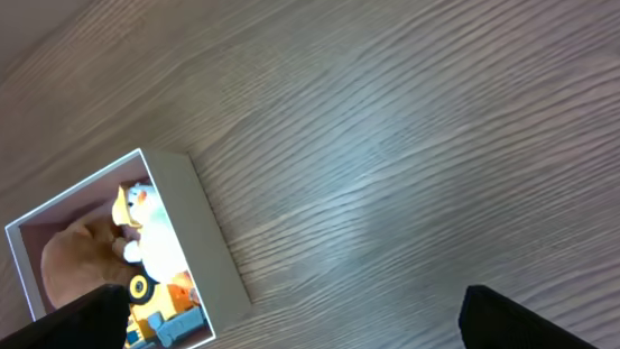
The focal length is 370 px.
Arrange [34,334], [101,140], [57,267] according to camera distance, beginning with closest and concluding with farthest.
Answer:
1. [34,334]
2. [57,267]
3. [101,140]

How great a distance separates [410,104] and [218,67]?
224 millimetres

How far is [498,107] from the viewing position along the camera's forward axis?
1.182 ft

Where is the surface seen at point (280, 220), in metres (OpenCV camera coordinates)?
(-0.033, 0.051, 0.402)

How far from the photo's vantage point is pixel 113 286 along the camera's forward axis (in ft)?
0.291

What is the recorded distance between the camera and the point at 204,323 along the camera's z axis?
0.362m

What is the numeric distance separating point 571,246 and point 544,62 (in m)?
0.172

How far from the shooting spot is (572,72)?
1.143 feet

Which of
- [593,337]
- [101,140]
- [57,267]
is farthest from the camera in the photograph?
[101,140]

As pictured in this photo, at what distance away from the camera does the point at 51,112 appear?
1.558 ft

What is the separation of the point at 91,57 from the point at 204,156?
21.7 centimetres

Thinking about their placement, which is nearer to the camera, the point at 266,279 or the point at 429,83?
the point at 429,83

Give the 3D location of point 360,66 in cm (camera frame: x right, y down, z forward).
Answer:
(5.3, -11.4, 38.9)

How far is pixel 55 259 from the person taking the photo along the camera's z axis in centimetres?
37.1

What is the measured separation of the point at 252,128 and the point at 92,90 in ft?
0.772

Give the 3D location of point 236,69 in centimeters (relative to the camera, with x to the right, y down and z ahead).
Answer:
(-8.7, -12.3, 41.9)

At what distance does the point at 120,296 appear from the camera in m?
0.091

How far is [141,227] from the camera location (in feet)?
1.252

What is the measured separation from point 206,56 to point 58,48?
0.752 ft

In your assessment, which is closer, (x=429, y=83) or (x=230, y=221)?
(x=429, y=83)

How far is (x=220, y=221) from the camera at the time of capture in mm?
418

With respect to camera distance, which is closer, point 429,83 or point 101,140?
point 429,83

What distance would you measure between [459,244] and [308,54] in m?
0.251
